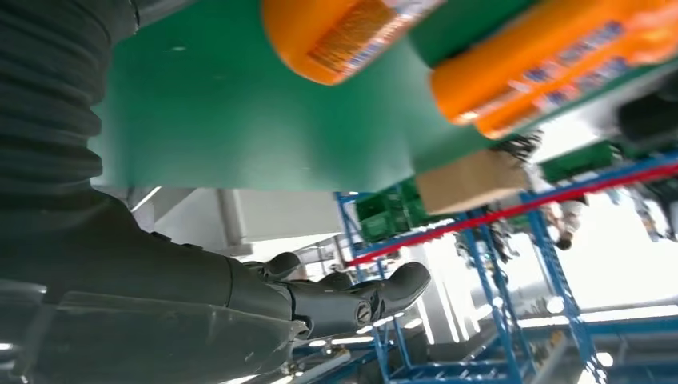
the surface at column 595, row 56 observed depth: 39.8 cm.
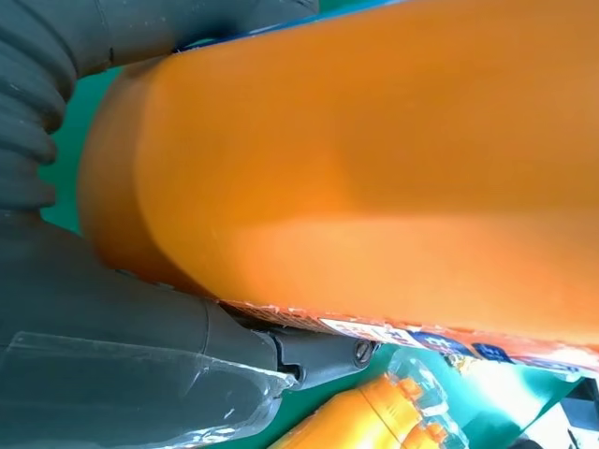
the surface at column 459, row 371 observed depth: 43.1 cm.
